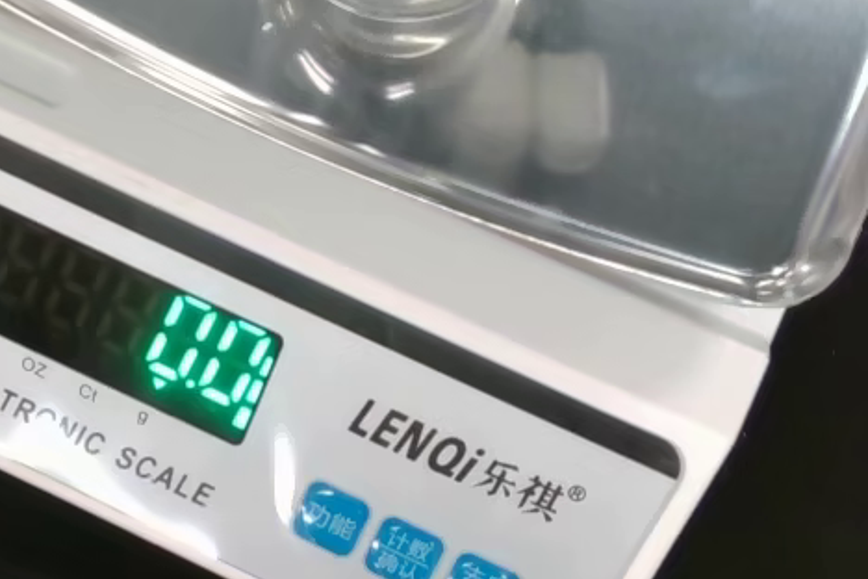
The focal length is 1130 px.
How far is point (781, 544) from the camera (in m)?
0.258
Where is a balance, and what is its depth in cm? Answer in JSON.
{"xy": [368, 270], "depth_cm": 21.3}
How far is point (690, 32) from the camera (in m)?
0.202
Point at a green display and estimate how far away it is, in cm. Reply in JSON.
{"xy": [165, 347], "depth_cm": 22.5}
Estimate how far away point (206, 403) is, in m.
0.227
